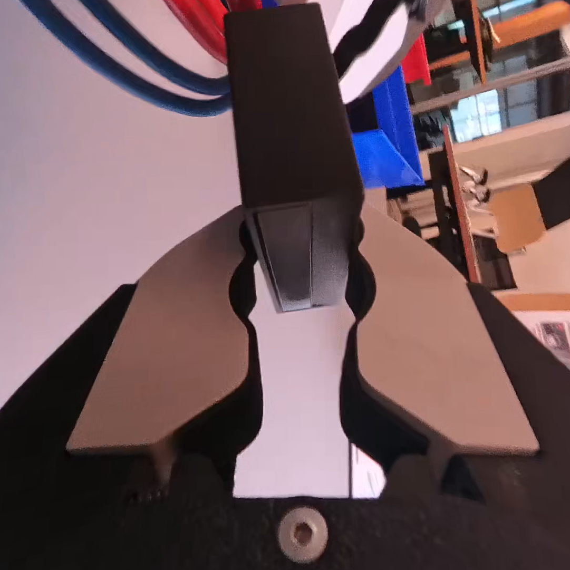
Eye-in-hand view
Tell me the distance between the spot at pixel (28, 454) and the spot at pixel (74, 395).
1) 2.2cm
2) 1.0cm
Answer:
2
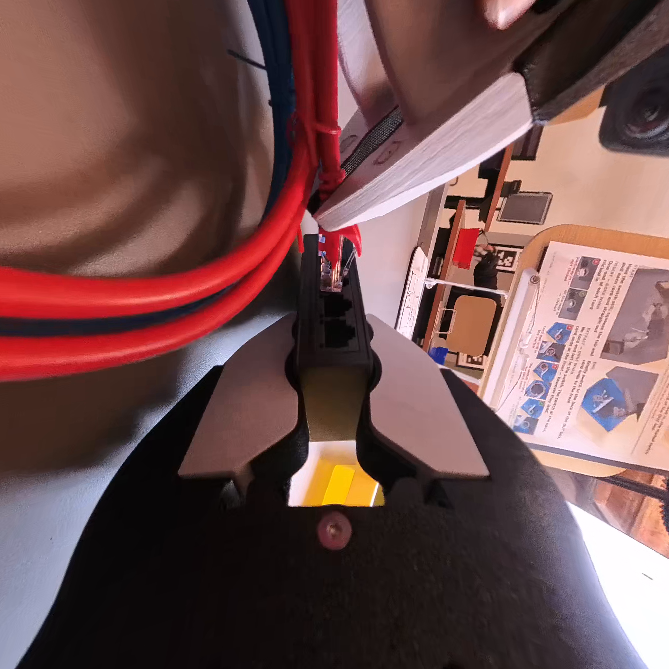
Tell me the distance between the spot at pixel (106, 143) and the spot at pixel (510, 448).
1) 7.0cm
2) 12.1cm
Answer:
2
